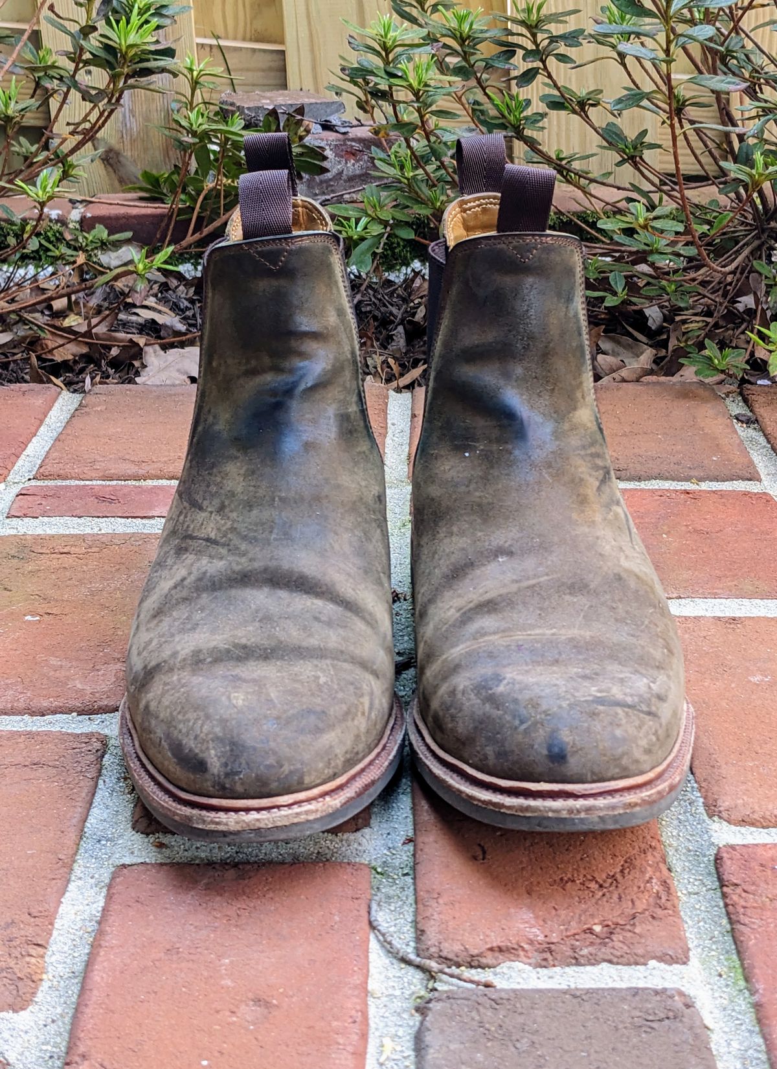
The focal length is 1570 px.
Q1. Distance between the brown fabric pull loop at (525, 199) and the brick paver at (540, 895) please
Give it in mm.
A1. approximately 304 millimetres

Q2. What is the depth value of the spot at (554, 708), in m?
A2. approximately 0.612 metres

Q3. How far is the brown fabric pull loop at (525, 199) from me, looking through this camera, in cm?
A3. approximately 70.3 centimetres

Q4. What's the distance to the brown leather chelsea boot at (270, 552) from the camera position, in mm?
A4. approximately 695 millimetres

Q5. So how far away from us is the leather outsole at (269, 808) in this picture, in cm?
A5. approximately 60.0 centimetres

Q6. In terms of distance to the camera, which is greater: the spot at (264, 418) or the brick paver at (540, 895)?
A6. the spot at (264, 418)

